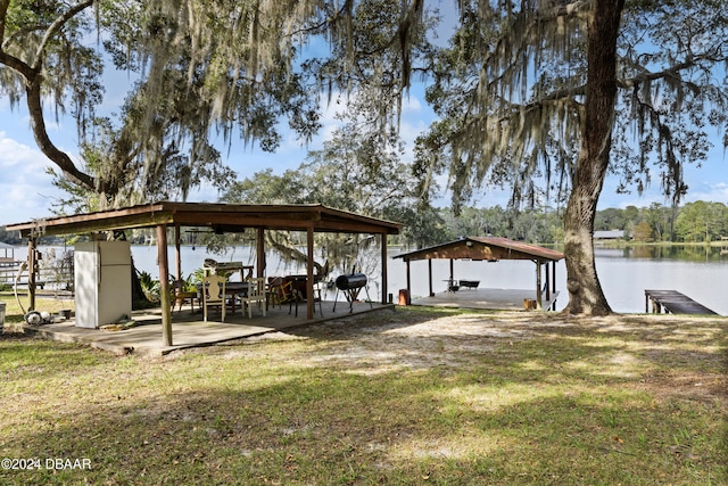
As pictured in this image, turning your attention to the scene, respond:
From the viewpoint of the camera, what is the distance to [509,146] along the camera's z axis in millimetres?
9938

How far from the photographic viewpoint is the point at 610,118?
8859 mm

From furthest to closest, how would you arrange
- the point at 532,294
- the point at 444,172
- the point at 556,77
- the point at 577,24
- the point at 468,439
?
the point at 532,294 → the point at 444,172 → the point at 556,77 → the point at 577,24 → the point at 468,439

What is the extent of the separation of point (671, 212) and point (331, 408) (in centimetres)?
1109

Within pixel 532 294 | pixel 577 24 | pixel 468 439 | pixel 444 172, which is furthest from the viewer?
pixel 532 294

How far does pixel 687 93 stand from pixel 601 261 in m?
43.3

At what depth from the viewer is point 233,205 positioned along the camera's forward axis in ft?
22.2

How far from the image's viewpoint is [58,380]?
4891mm

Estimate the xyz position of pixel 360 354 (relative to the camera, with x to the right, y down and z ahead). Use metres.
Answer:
(-0.05, 1.49, 6.14)

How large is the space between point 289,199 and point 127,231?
8.72 metres

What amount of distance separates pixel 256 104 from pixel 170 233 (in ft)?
29.7

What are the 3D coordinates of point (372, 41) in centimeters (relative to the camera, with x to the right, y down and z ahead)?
(20, -460, 1050)

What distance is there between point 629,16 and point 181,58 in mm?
10604

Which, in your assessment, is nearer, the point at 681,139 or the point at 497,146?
the point at 497,146

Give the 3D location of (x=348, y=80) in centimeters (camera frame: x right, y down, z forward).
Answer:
(-34, -363, 1024)

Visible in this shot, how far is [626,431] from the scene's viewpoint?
133 inches

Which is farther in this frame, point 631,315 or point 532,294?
point 532,294

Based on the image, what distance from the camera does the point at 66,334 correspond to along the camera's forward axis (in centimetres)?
717

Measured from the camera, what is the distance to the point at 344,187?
2191 centimetres

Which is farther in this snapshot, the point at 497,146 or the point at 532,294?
the point at 532,294

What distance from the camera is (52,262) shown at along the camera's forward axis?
524 inches

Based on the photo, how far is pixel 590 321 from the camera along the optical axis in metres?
8.79

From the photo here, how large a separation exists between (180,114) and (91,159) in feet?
9.43
